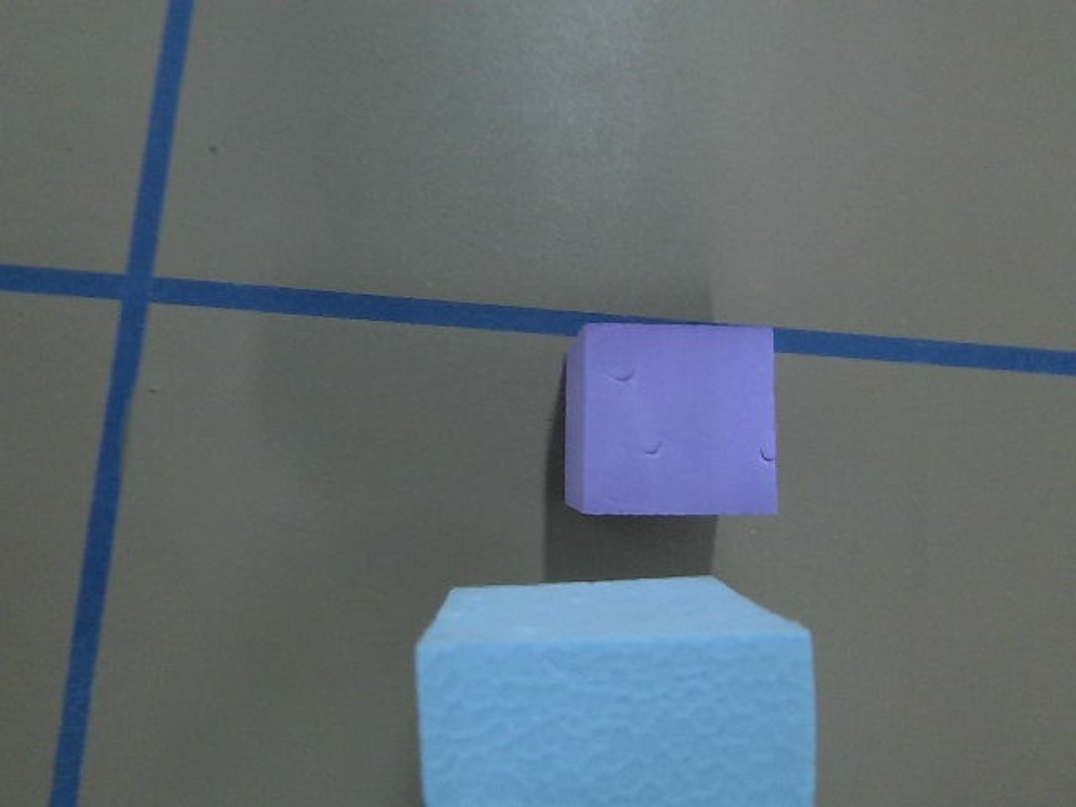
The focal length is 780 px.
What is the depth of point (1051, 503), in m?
0.31
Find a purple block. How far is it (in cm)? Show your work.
Pixel: (669, 402)
Endpoints: (670, 325), (670, 513)
Apparent span = 513 - 325 = 188 px
Real span ≈ 5.9 cm
Depth = focal length × real span / apparent span = 780 × 5.9 / 188 = 24.5 cm
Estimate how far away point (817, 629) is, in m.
0.30
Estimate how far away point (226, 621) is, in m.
0.28
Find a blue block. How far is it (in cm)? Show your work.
Pixel: (622, 693)
Endpoints: (419, 691), (812, 691)
Apparent span = 812 - 419 = 393 px
Real span ≈ 6.5 cm
Depth = focal length × real span / apparent span = 780 × 6.5 / 393 = 12.9 cm
